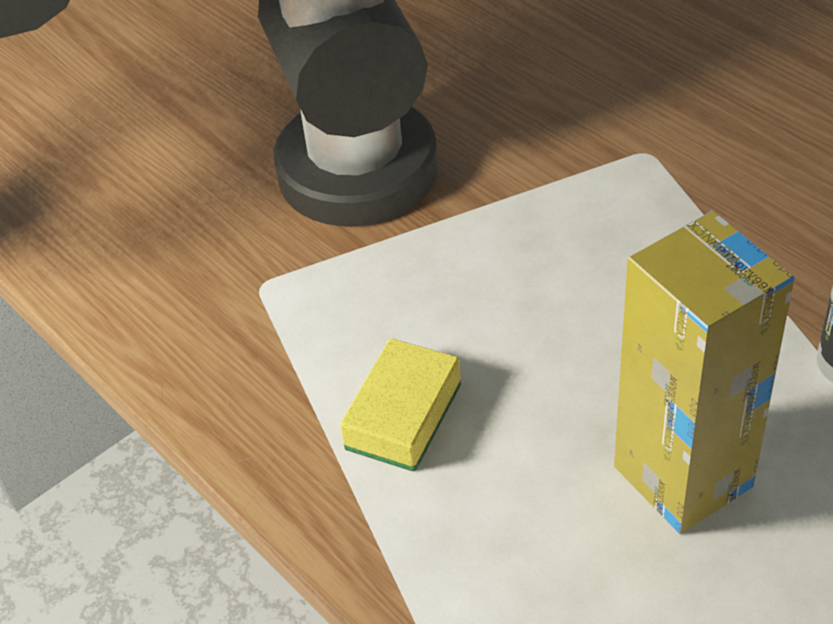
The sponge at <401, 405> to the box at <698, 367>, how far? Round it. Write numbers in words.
Twenty-five centimetres
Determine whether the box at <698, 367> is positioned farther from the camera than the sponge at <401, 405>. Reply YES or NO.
NO
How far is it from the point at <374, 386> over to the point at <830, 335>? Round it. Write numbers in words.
Thirty-three centimetres
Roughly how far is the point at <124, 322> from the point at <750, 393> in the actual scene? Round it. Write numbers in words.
Fifty centimetres
